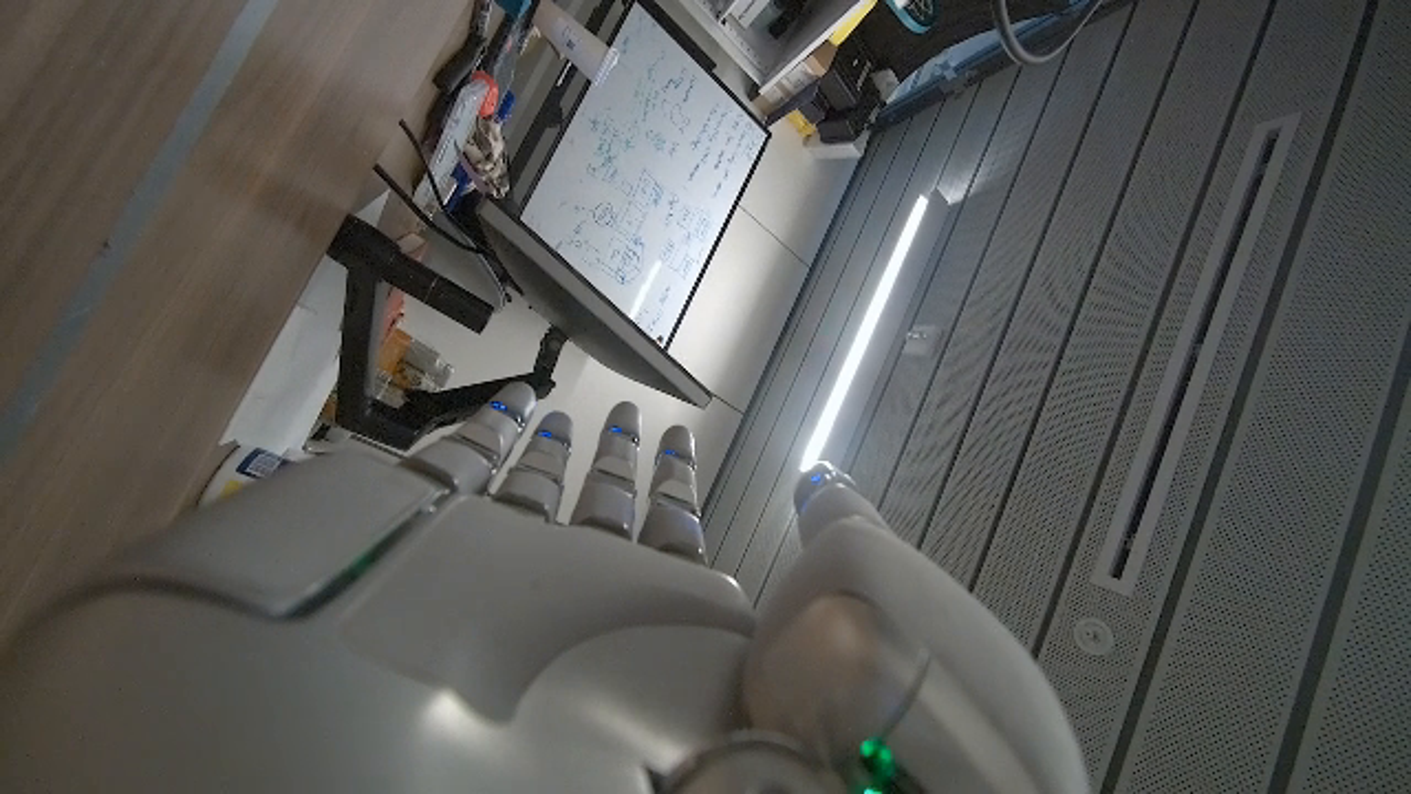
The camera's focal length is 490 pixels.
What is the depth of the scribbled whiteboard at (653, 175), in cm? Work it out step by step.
Real span ≈ 77.9 cm
Edge pixels: (568, 130), (729, 216)
Apparent span = √((729 − 568)² + (216 − 130)²) = 183 px
Distance from the camera = focal length × real span / apparent span = 490 × 77.9 / 183 = 208.6 cm
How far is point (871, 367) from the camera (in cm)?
210.4
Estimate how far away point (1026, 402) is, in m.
1.536
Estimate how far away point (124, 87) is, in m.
0.180
